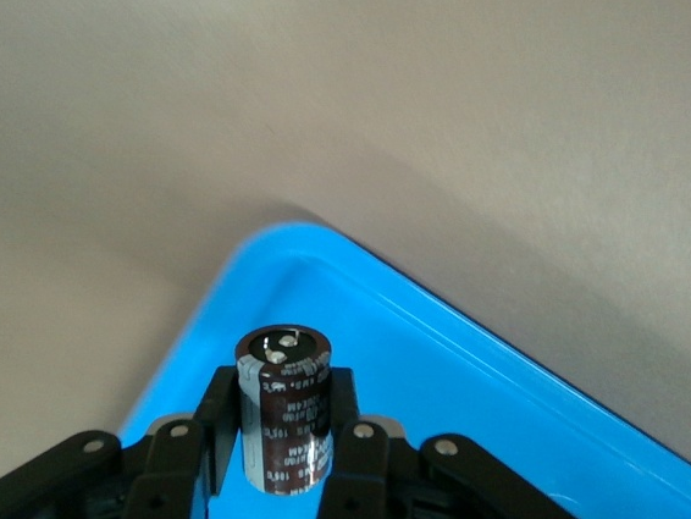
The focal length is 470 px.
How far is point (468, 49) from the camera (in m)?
0.217
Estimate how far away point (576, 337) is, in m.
0.242
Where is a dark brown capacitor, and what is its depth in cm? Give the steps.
Pixel: (285, 413)
Opposite edges: (283, 325), (285, 495)
Size in the image = √((285 − 283)² + (495 − 325)²) = 170 px
Real size ≈ 5.2 cm
Depth = focal length × real size / size in the image = 470 × 5.2 / 170 = 14.4 cm
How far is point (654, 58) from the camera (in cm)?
21.0
